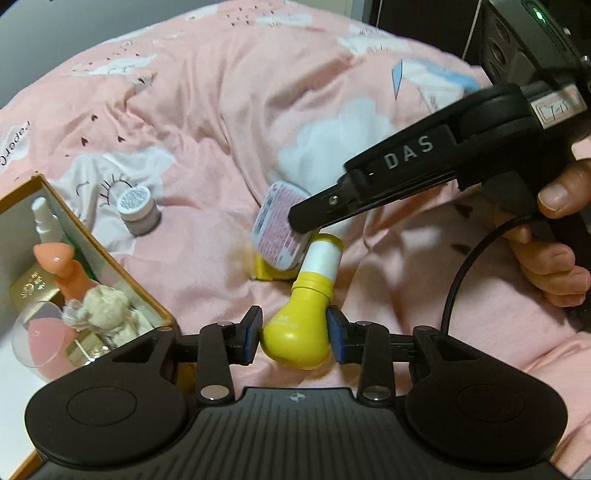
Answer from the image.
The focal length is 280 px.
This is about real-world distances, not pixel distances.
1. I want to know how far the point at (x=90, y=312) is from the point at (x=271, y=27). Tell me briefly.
~41.2 cm
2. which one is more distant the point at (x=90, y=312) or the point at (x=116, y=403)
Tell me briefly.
The point at (x=90, y=312) lies farther out.
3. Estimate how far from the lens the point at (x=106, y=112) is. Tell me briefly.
I'd say 29.0 cm.
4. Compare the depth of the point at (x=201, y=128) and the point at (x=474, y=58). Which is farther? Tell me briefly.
Probably the point at (x=474, y=58).
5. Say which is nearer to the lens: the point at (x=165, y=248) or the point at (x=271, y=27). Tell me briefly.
The point at (x=165, y=248) sits closer.
